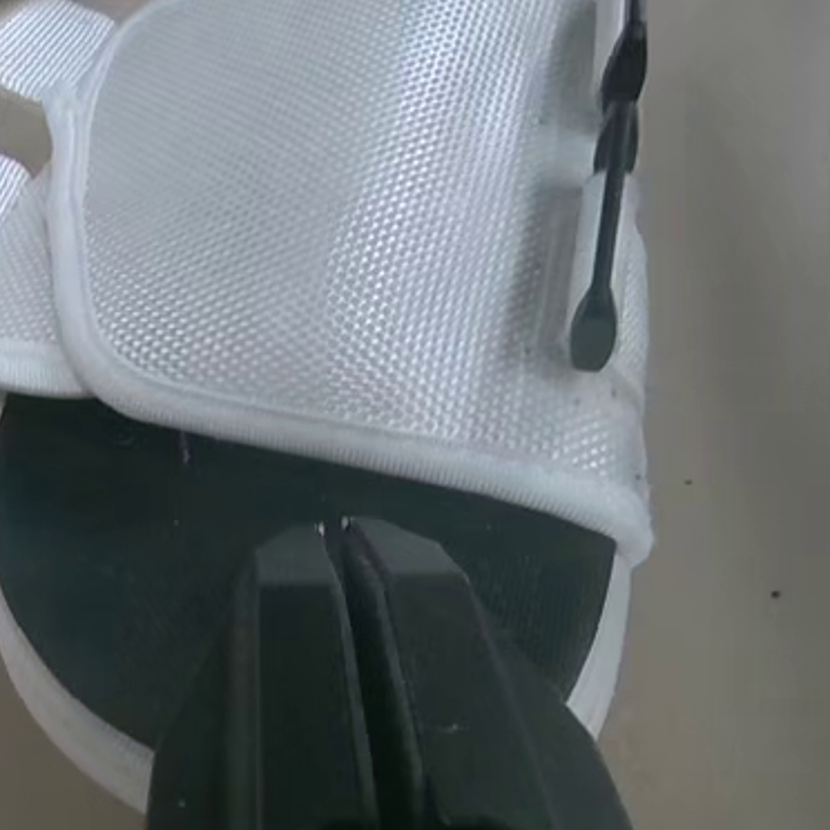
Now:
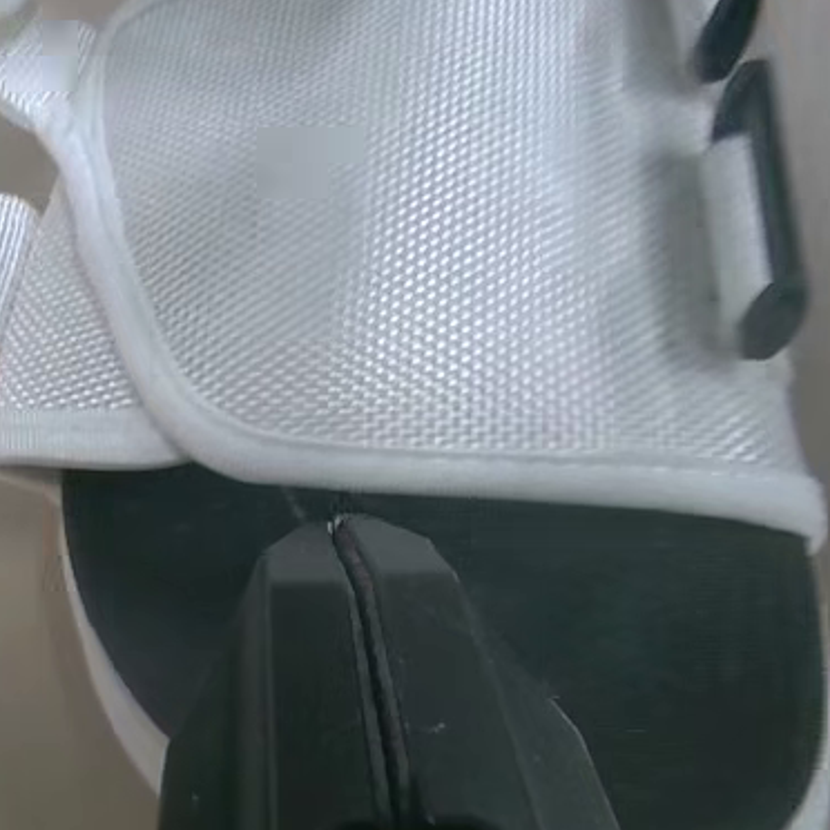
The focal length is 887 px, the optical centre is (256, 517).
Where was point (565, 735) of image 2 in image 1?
on the gripper
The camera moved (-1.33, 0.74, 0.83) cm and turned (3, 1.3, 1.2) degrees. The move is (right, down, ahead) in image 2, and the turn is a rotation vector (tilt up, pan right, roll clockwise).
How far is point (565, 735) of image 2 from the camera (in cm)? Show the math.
Same point in image 1: it moves with the camera, so can't triangulate
Depth ≈ 6.4 cm
